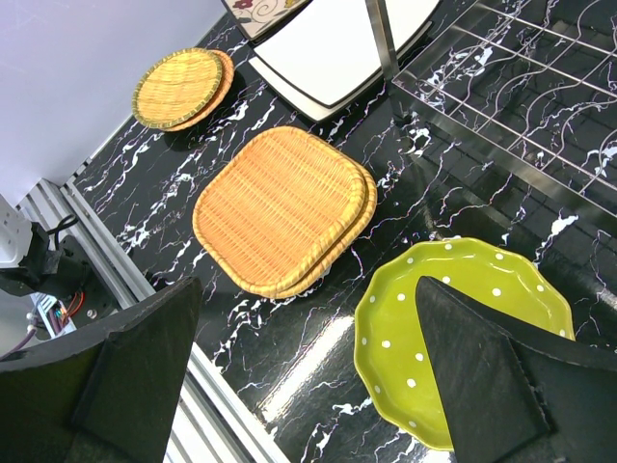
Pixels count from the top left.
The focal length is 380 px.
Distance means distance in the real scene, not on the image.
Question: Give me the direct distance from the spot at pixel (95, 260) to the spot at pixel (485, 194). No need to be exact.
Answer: 0.58 m.

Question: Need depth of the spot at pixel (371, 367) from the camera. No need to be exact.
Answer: 0.37 m.

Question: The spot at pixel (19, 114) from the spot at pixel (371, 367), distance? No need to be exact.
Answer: 0.76 m.

